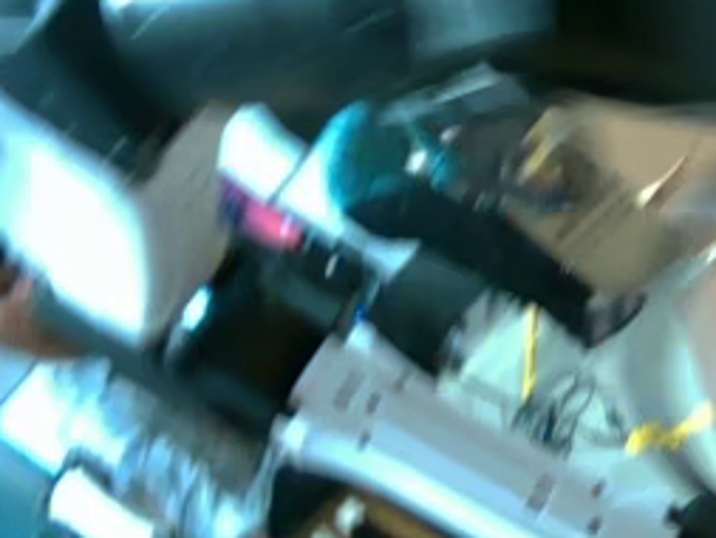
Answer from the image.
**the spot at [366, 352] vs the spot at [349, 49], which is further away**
the spot at [366, 352]

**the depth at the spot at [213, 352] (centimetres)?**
around 43.7cm

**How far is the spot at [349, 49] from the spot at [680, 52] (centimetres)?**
around 7.2cm

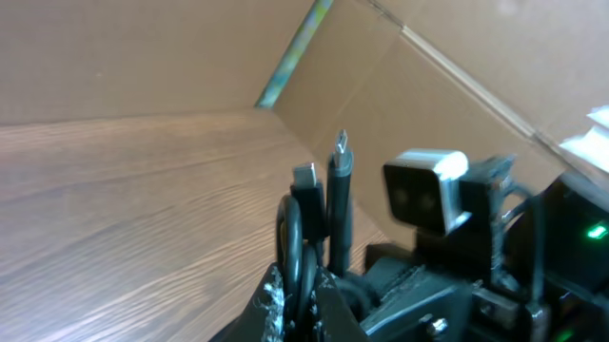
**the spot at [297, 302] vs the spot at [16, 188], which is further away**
the spot at [16, 188]

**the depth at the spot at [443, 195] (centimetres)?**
around 16.0cm

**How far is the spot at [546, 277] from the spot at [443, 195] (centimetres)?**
around 10.0cm

